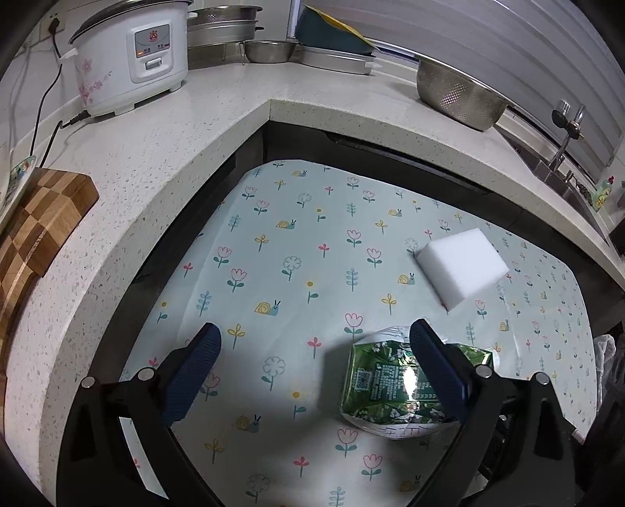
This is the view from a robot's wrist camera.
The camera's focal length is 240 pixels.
Check whether the distance from the camera to point (314,249) exceeds 10 cm.
Answer:
yes
What is the true 3D distance from point (191,358) to point (314,249)? Round it. Answer in a sentence.
Answer:
Point (314,249) lies at a distance from point (191,358) of about 17 cm.
How far back from the lens is point (163,386)? Round it. Answer in a sentence.
Answer:
Point (163,386) is at a depth of 6 cm.
Quick one: depth of point (191,358)? Round it. Answer in a sentence.
Answer:
Point (191,358) is at a depth of 8 cm.
is point (196,328) behind point (405,266) depth-wise
Answer:
no
